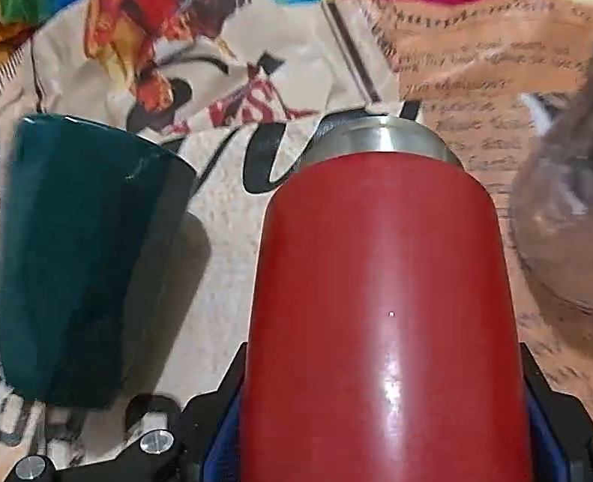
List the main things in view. Dark green cup, red container with a silver end, clear object, black gripper, printed cloth
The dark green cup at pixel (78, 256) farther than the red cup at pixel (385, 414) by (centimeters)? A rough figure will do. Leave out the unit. 6
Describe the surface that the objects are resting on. The objects are on a printed cloth or sheet in cream and orange-brown tones.
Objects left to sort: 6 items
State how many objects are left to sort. 6 items
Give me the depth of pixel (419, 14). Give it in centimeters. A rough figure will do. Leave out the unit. 34
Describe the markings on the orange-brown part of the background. It has lines of small, dark printed text that looks like handwriting.
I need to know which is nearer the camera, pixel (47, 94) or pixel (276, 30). pixel (276, 30)
